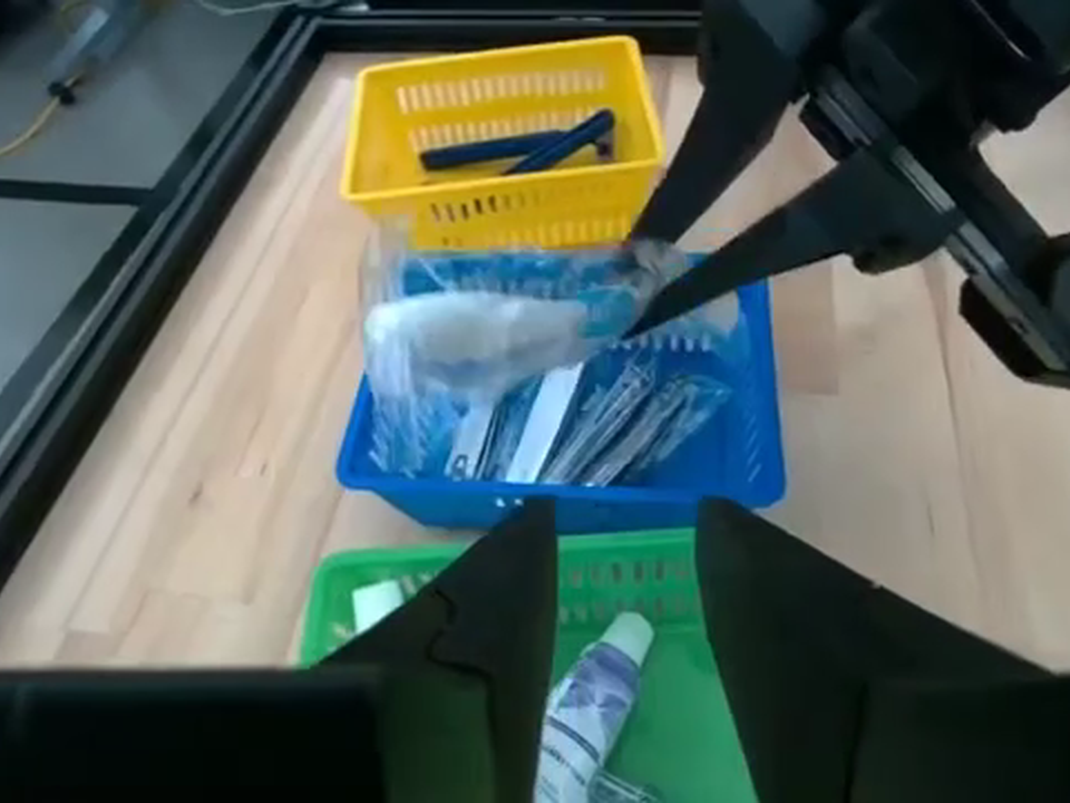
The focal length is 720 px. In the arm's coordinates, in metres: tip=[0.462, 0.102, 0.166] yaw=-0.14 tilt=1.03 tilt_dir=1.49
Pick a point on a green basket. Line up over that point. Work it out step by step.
Green basket: at (339, 603)
Going straight down, the gripper lands at: (643, 778)
Offset right in the image ≈ -0.093 m
Offset up in the image ≈ 0.041 m
Image right, in the arm's axes = (cos(yaw), sin(yaw)) = (cos(-0.14), sin(-0.14)) = (0.990, -0.140)
Image up, in the arm's axes = (-sin(yaw), cos(yaw)) = (0.140, 0.990)
Move = offset right × image right + offset up × image up = -0.093 × (0.990, -0.140) + 0.041 × (0.140, 0.990) = (-0.086, 0.054) m
Goal = tip + move = (0.462, 0.102) + (-0.086, 0.054) = (0.376, 0.156) m
Length of the move = √((-0.086)² + 0.054²) = 0.102 m
Lined up to begin with (within 0.02 m)? 0.102 ≥ 0.02, so no
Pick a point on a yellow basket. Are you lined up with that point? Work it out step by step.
Yellow basket: at (393, 101)
Going straight down, the gripper lands at: (643, 778)
Offset right in the image ≈ -0.118 m
Offset up in the image ≈ 0.334 m
Image right, in the arm's axes = (cos(yaw), sin(yaw)) = (cos(-0.14), sin(-0.14)) = (0.990, -0.140)
Image up, in the arm's axes = (-sin(yaw), cos(yaw)) = (0.140, 0.990)
Move = offset right × image right + offset up × image up = -0.118 × (0.990, -0.140) + 0.334 × (0.140, 0.990) = (-0.070, 0.347) m
Goal = tip + move = (0.462, 0.102) + (-0.070, 0.347) = (0.392, 0.449) m
Length of the move = √((-0.070)² + 0.347²) = 0.354 m
Lined up (within 0.02 m)? 0.354 ≥ 0.02, so no
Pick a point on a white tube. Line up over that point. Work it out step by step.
White tube: at (594, 692)
Going straight down, the gripper lands at: (643, 778)
Offset right in the image ≈ -0.014 m
Offset up in the image ≈ 0.019 m
Image right, in the arm's axes = (cos(yaw), sin(yaw)) = (cos(-0.14), sin(-0.14)) = (0.990, -0.140)
Image up, in the arm's axes = (-sin(yaw), cos(yaw)) = (0.140, 0.990)
Move = offset right × image right + offset up × image up = -0.014 × (0.990, -0.140) + 0.019 × (0.140, 0.990) = (-0.011, 0.021) m
Goal = tip + move = (0.462, 0.102) + (-0.011, 0.021) = (0.451, 0.123) m
Length of the move = √((-0.011)² + 0.021²) = 0.024 m
Lined up to begin with (within 0.02 m)? 0.024 ≥ 0.02, so no
